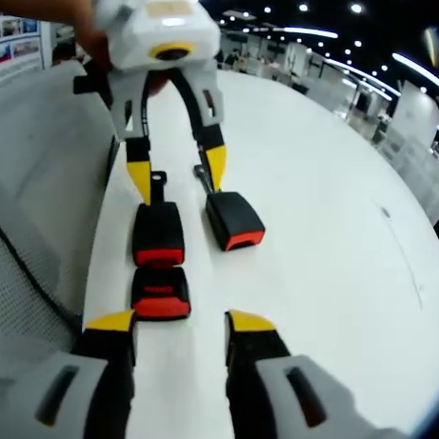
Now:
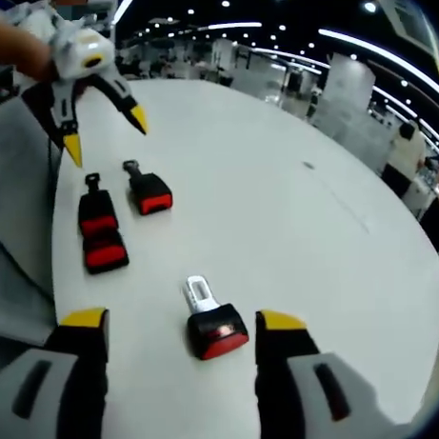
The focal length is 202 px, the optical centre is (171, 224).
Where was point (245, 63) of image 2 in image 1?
[317, 72]
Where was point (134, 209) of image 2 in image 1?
[212, 238]
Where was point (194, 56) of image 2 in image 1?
[268, 56]
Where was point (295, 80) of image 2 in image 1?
[364, 100]
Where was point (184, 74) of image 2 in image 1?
[256, 72]
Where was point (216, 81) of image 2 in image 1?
[289, 86]
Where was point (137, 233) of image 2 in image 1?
[208, 275]
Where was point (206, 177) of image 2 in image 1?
[293, 209]
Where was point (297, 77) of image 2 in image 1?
[366, 98]
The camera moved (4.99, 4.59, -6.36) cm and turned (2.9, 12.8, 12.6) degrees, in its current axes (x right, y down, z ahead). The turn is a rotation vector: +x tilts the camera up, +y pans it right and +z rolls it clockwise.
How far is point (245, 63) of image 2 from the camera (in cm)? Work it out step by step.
Same point in image 1: (317, 72)
Lens distortion: too large to triangulate
Estimated depth ≈ 311.7 cm
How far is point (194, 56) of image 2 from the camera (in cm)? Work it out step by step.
Same point in image 1: (268, 56)
Lens distortion: too large to triangulate
Estimated depth ≈ 334.2 cm
